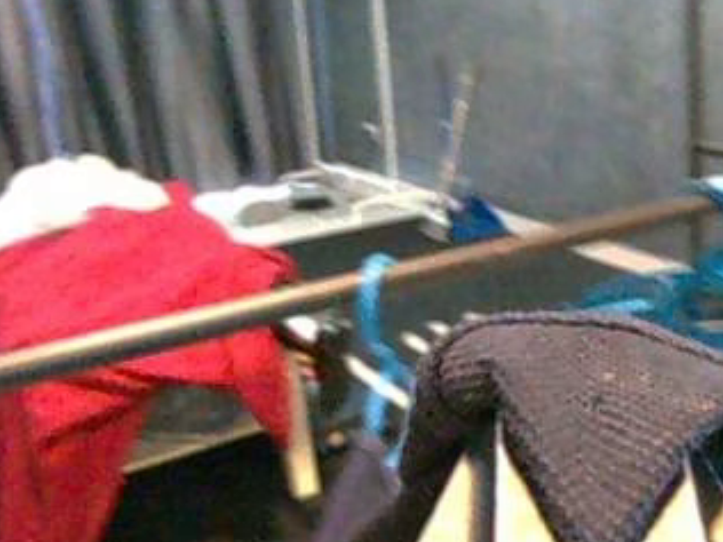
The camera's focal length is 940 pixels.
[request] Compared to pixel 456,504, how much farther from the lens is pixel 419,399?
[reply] 0.8 inches.
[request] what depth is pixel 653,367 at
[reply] 3.6 inches.
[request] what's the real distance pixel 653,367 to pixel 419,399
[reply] 1.0 inches.
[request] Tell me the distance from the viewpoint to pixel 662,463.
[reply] 3.0 inches.
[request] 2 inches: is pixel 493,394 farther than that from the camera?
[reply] Yes.
